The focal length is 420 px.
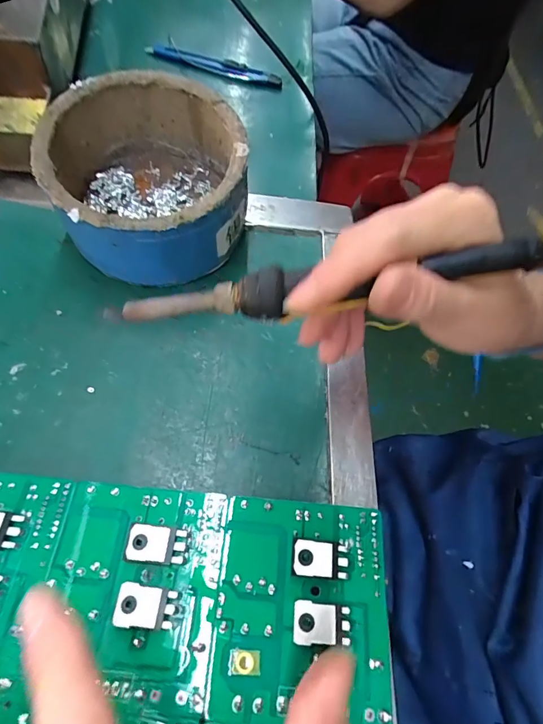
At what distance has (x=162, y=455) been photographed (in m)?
0.227

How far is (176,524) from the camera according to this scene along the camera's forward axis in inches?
7.49

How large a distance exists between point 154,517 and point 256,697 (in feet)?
0.267

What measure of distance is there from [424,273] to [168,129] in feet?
0.771

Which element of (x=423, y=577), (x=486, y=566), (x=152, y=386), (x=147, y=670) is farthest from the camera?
(x=423, y=577)

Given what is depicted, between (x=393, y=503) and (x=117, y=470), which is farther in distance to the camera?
(x=393, y=503)

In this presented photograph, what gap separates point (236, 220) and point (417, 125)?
75.7cm

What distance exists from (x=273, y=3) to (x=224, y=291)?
465 millimetres

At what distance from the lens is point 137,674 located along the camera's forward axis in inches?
6.40

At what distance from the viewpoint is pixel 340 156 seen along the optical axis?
0.910 m

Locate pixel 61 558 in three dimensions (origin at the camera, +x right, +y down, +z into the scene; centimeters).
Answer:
(-9.1, 8.5, 18.1)

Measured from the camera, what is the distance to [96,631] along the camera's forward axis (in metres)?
0.168

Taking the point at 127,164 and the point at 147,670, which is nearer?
the point at 147,670

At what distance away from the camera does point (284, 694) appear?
162 millimetres

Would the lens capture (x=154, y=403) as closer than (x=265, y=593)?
No

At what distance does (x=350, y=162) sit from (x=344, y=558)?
92.0cm

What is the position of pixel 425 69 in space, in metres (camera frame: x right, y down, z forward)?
(0.281, -0.535, 0.764)

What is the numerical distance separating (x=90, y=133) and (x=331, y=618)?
31.5cm

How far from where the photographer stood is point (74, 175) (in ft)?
0.937

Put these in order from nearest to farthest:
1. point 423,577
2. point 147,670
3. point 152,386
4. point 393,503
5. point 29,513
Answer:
point 147,670, point 29,513, point 152,386, point 423,577, point 393,503

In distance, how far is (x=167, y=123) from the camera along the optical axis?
11.64 inches

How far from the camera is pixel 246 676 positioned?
0.165 metres

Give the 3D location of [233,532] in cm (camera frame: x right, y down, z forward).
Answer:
(-1.7, 7.8, 19.1)
